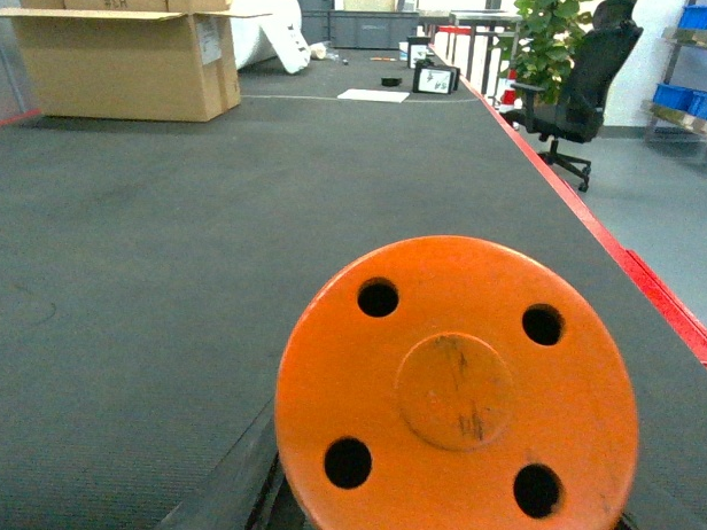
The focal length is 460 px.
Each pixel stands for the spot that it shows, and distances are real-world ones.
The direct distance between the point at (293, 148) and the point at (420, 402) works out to 982 mm.
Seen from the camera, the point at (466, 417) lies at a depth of 77 mm.
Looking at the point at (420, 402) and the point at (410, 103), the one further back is the point at (410, 103).
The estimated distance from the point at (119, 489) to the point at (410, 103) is 1322 mm.
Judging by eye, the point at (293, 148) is 1007 mm from the camera.
